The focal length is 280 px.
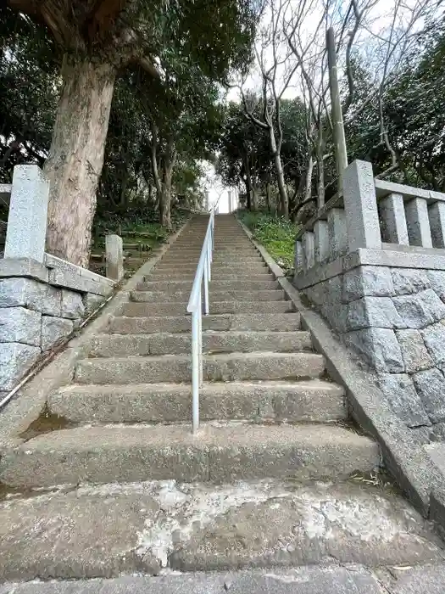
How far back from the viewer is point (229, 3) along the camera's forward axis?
482 cm

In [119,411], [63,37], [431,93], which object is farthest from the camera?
[431,93]

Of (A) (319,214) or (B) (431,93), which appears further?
(B) (431,93)

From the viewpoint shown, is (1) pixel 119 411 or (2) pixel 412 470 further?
(1) pixel 119 411

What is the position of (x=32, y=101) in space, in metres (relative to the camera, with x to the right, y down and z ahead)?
(-5.16, -5.30, 7.68)

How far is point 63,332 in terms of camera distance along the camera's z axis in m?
2.61

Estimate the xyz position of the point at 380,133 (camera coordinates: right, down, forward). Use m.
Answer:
(4.62, -4.78, 8.30)

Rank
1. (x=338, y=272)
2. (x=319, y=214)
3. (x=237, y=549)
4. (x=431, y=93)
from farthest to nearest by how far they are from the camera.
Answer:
(x=431, y=93), (x=319, y=214), (x=338, y=272), (x=237, y=549)

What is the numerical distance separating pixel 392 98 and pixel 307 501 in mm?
10694

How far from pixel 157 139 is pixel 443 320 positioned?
9.95 metres

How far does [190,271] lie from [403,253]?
3138mm

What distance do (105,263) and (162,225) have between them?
4928 millimetres

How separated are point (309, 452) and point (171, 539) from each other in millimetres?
829

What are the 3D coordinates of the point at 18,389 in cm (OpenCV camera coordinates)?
(-148, 67, 205)

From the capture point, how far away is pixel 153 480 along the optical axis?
160 centimetres

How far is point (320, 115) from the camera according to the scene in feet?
26.5

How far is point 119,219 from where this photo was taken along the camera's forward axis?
921cm

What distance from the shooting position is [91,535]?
4.11 ft

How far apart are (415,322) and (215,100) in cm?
859

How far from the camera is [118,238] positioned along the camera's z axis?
166 inches

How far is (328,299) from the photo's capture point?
2.71 m

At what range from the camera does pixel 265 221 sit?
31.3 feet

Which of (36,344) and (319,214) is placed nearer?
(36,344)
